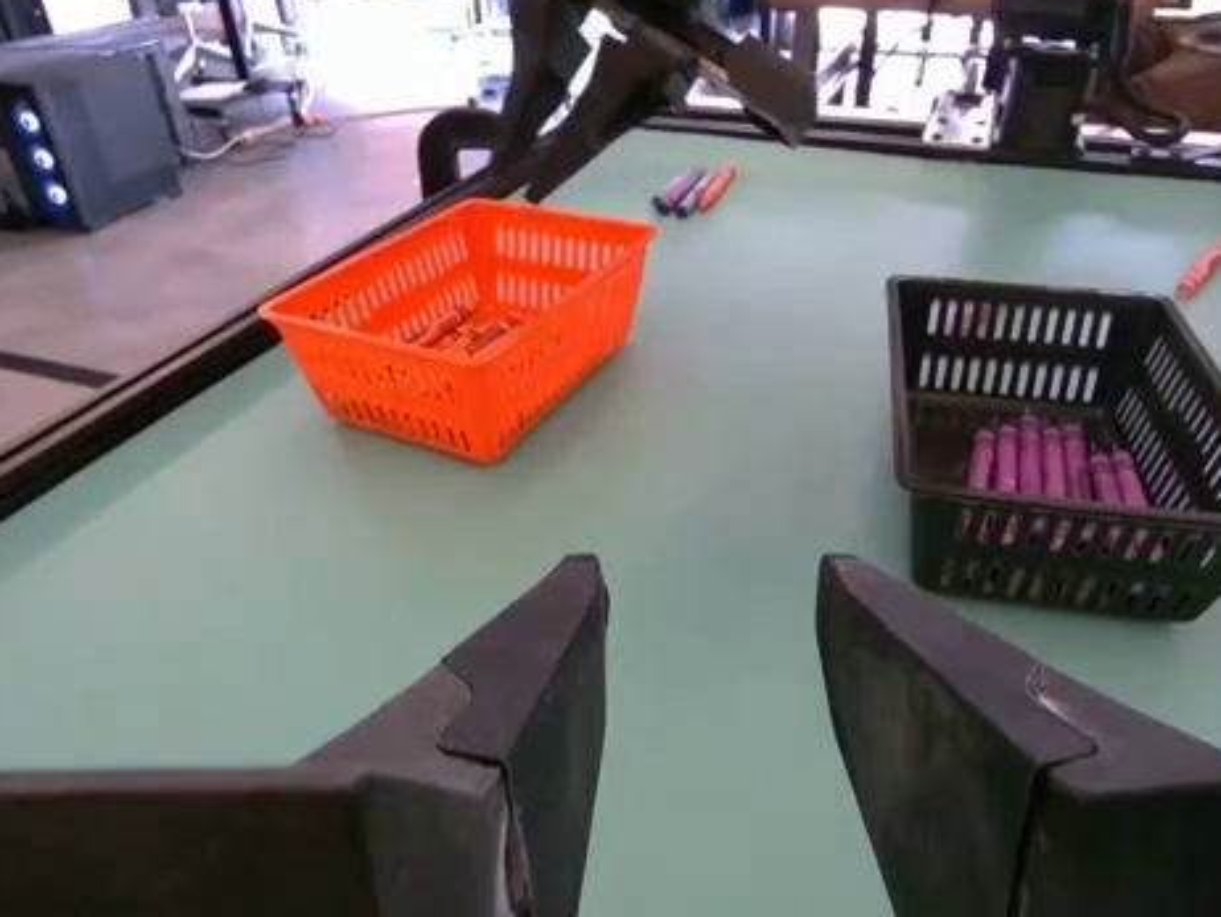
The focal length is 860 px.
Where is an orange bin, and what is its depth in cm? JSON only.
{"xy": [532, 268], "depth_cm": 46.0}
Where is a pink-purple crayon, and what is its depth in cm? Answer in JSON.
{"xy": [1008, 429], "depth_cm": 36.9}
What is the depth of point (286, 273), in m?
2.335
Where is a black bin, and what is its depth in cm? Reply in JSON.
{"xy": [1084, 358], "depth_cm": 37.6}
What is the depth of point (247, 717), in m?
0.263
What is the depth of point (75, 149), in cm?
252.6
